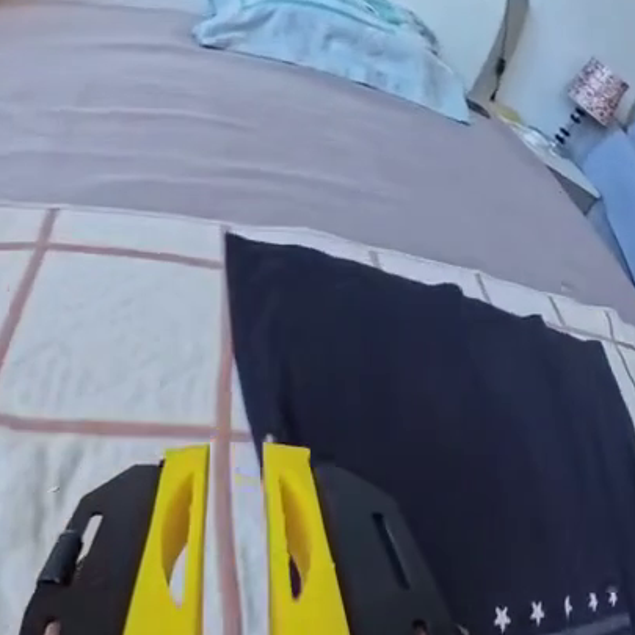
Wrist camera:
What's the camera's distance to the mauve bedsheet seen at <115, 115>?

63.3 cm.

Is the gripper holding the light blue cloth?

No, the light blue cloth is lying on the far part of the bed, away from the gripper.

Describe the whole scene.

A gripper with yellow fingers is held over a bed with a mauve sheet and a white cover crossed by pinkish-brown lines. A dark piece of cloth with small white stars lies flat on the cover, and a light blue cloth is bunched up farther back. A lamp with a patterned shade stands in the background on the right.

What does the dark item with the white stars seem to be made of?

It seems to be made of soft fabric.

